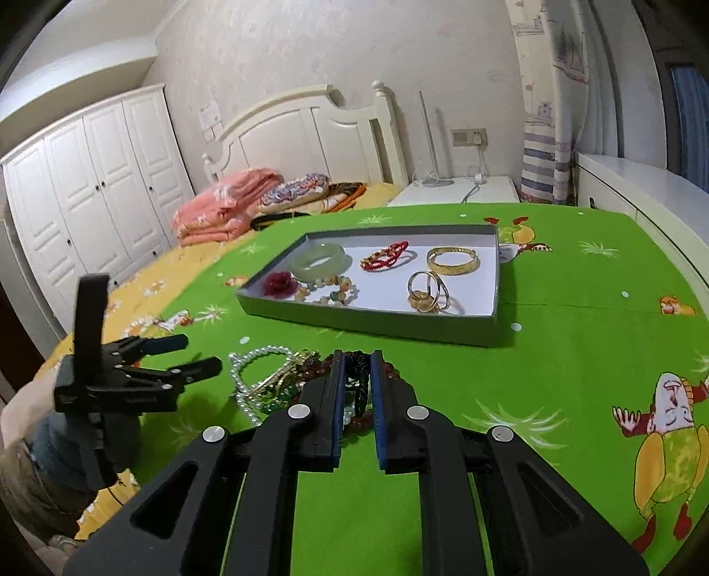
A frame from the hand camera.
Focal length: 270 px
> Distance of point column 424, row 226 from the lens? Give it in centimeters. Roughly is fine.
I'd say 34 centimeters.
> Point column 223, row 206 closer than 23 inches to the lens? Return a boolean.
False
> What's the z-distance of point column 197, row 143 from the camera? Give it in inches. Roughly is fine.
Somewhere near 70 inches.
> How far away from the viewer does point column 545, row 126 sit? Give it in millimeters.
About 646 millimeters.
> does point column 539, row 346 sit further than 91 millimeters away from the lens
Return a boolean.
True
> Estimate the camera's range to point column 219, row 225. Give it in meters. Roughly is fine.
1.35 meters, roughly.
